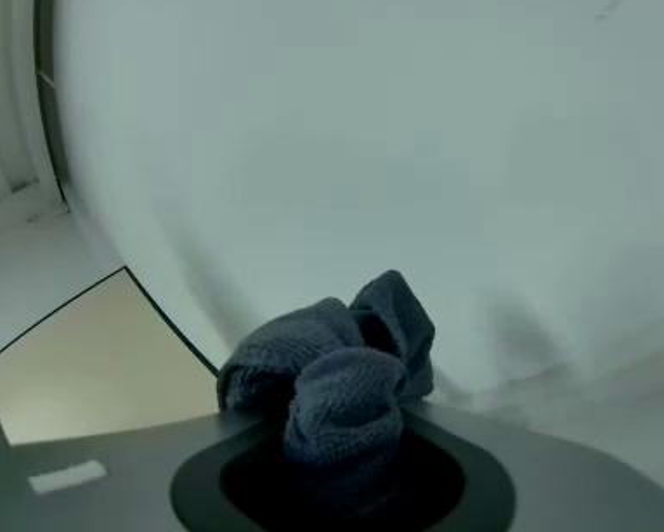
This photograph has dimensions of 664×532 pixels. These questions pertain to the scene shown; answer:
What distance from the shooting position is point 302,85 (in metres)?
0.205

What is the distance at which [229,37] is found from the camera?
0.212 metres

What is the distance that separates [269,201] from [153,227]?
395 mm

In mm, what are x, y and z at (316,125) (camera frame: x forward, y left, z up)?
(219, 16, 126)

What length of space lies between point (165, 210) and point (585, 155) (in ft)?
1.951

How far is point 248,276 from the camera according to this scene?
41.2cm

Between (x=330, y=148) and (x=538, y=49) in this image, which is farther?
(x=330, y=148)

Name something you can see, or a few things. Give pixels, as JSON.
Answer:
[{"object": "cloth", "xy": [333, 376]}]

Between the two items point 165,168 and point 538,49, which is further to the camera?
point 165,168

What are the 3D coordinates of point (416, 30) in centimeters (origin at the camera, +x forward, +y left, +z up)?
(13.8, -5.5, 16.3)

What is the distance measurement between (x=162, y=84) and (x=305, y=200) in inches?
11.47

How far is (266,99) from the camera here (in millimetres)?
231

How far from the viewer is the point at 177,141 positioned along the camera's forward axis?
13.39 inches

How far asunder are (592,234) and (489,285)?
0.093 m

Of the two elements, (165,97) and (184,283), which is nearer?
(165,97)

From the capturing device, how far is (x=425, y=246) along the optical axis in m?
0.222

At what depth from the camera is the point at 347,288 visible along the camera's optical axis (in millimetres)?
305

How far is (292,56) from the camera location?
19.4 cm
